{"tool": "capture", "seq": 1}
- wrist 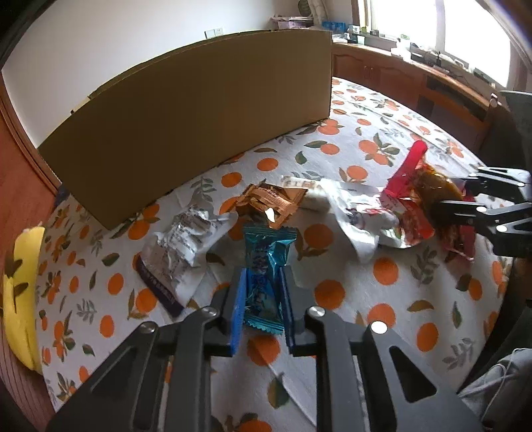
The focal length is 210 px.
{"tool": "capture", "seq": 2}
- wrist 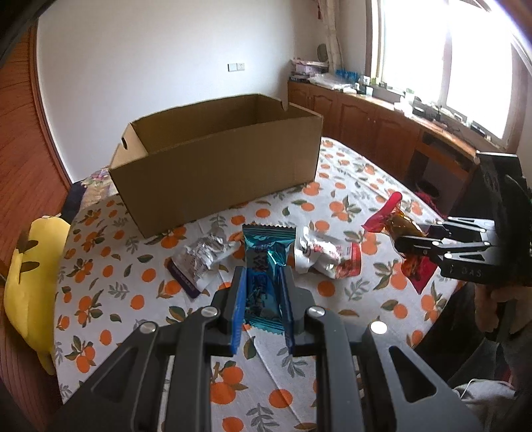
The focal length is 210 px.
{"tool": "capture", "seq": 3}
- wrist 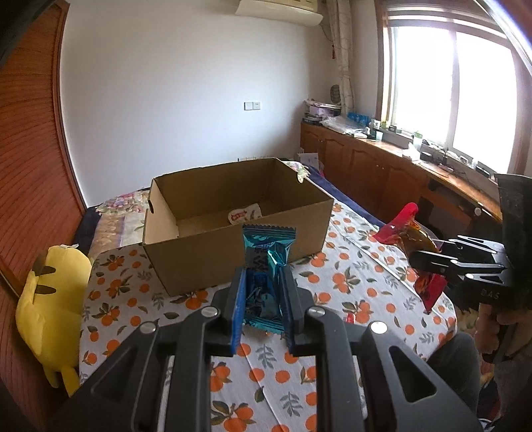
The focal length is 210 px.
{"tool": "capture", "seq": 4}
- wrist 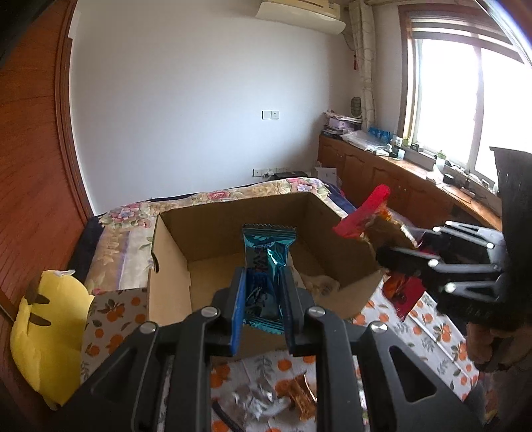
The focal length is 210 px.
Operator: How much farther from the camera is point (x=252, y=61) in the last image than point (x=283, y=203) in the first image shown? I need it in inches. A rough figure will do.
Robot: 51 inches.
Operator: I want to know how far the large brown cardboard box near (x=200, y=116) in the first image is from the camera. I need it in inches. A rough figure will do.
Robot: About 6 inches.
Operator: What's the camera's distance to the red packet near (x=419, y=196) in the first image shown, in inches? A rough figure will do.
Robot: About 5 inches.
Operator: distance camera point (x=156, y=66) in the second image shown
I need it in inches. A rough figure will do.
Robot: About 48 inches.
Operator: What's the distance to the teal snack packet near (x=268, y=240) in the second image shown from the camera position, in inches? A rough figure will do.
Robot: About 5 inches.
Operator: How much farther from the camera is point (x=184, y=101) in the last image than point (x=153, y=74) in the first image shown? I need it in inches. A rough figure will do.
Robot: 53 inches.
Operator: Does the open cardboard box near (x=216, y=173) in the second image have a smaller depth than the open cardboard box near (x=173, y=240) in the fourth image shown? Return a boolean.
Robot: True
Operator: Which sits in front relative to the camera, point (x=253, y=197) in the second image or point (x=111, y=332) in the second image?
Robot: Point (x=111, y=332) in the second image.
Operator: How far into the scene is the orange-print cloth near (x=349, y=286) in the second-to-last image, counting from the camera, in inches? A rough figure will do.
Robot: About 13 inches.
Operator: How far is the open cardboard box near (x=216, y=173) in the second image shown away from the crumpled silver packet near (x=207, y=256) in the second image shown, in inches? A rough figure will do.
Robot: About 4 inches.
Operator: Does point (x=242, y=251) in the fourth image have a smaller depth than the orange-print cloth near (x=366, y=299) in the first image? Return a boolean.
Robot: False
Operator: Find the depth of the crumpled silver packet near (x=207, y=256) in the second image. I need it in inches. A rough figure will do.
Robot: About 9 inches.
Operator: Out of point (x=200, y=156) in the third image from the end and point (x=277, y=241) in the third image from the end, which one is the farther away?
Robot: Point (x=200, y=156) in the third image from the end.
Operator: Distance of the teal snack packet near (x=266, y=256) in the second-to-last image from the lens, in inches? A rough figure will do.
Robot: About 5 inches.
